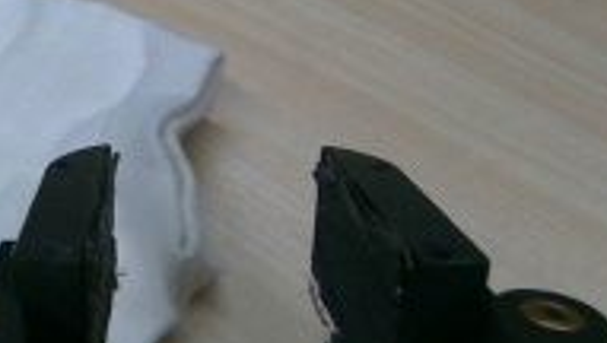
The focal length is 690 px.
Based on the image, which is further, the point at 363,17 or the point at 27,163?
the point at 363,17

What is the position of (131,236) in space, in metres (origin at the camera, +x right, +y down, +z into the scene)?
(-0.034, 0.013, 0.134)

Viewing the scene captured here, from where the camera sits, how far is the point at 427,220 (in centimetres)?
8.1

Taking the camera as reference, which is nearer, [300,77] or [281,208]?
[281,208]

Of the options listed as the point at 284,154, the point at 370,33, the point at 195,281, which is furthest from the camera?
the point at 370,33

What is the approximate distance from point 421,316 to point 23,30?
137mm

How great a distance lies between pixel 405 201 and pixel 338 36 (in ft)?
0.363

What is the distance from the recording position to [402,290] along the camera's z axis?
7.4 centimetres

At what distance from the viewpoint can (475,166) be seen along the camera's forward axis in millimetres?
170

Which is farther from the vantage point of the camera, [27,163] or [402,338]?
[27,163]

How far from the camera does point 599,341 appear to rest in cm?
7.1

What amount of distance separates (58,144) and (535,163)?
0.361ft

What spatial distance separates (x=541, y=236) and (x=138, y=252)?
87mm

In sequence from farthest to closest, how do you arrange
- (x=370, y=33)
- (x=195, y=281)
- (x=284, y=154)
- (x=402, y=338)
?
(x=370, y=33), (x=284, y=154), (x=195, y=281), (x=402, y=338)

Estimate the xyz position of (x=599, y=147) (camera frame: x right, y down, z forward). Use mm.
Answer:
(66, -6, 176)

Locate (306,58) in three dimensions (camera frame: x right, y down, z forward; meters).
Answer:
(0.000, -0.029, 0.183)

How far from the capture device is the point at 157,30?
0.167 meters

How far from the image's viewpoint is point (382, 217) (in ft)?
0.268

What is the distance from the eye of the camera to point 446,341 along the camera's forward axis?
0.076m

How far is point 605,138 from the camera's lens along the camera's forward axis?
0.177m

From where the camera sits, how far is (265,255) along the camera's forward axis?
0.153 m

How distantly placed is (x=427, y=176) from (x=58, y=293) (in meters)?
0.113
